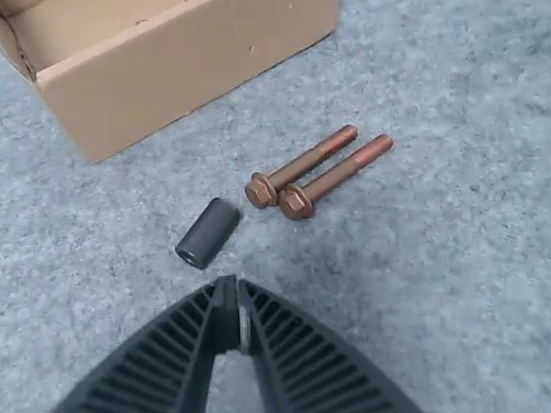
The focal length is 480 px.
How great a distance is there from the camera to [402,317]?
0.728 ft

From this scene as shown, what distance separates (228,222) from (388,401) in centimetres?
16.5

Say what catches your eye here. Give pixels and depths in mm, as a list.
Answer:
- bolts (333, 175): 255 mm
- loose sleeve (209, 231): 235 mm
- box (194, 54): 269 mm

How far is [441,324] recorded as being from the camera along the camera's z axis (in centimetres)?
22.0

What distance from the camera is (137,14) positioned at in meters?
0.359

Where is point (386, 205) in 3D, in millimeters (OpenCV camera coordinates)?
(59, -1, 254)

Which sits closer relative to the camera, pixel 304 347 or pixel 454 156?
pixel 304 347

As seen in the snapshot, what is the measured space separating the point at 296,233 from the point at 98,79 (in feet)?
0.422

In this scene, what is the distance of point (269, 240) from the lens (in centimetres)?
24.8

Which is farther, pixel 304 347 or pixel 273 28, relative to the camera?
pixel 273 28

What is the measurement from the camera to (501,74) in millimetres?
299

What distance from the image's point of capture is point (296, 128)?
28.8 cm

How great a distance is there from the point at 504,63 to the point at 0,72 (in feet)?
1.112

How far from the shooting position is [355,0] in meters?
0.349

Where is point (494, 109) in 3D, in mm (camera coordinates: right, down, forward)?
(128, -56, 284)

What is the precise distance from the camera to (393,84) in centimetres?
30.1

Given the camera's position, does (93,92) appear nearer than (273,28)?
Yes

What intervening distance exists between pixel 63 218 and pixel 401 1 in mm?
269
